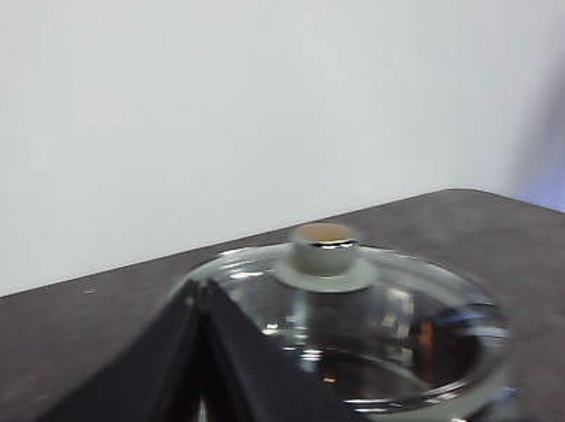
Input: You're looking through the wrist camera. How would you move to aim straight at the lid at 360,320?
Output: 12.7cm right, 21.8cm down.
Input: How far must the end effector move forward until its tips are level with the lid at 360,320?
Output: 32.3cm.
